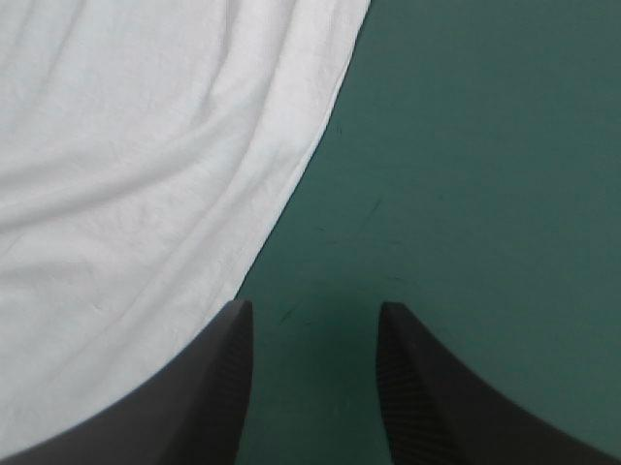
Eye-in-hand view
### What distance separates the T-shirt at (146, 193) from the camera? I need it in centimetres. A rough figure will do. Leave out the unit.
29

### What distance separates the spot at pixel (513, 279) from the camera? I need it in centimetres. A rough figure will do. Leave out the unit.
27

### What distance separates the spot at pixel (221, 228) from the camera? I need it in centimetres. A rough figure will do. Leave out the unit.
28

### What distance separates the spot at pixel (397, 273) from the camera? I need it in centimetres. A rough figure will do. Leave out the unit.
27

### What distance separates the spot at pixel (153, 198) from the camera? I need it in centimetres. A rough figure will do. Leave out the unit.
29

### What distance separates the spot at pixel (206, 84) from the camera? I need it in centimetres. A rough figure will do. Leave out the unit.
31

